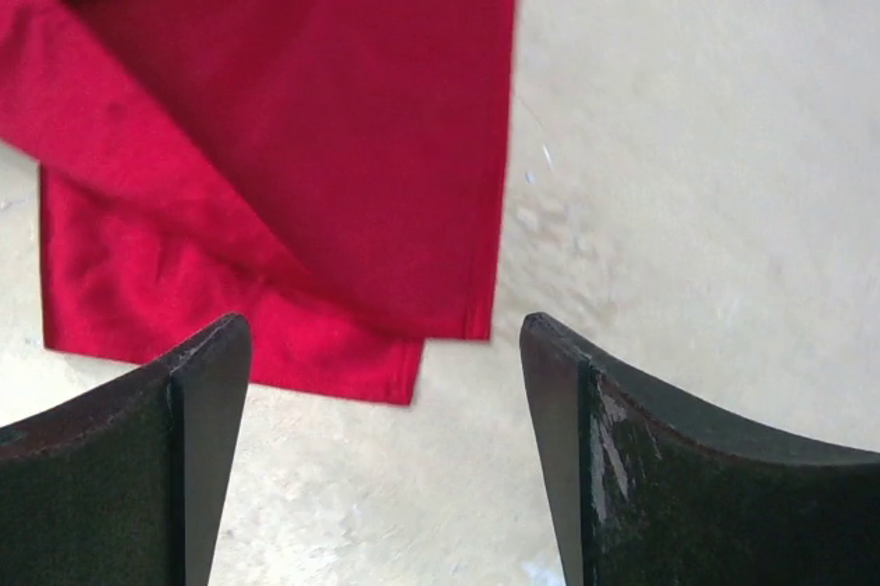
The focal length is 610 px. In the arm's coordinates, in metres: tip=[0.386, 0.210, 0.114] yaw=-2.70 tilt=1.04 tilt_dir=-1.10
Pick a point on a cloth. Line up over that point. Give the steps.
Cloth: at (238, 70)
Where the gripper would land: (399, 334)
Offset right in the image ≈ -0.071 m
Offset up in the image ≈ 0.116 m
Image right, in the arm's axes = (cos(yaw), sin(yaw)) = (cos(-2.70), sin(-2.70)) = (-0.904, -0.427)
Image up, in the arm's axes = (-sin(yaw), cos(yaw)) = (0.427, -0.904)
Move = offset right * image right + offset up * image up = -0.071 * (-0.904, -0.427) + 0.116 * (0.427, -0.904) = (0.114, -0.075) m
Target = tip + move = (0.386, 0.210) + (0.114, -0.075) = (0.500, 0.135) m
Distance to move = sqrt(0.114^2 + (-0.075)^2) = 0.136 m
Lined up to begin with (within 0.02 m)? 0.136 >= 0.02, so no
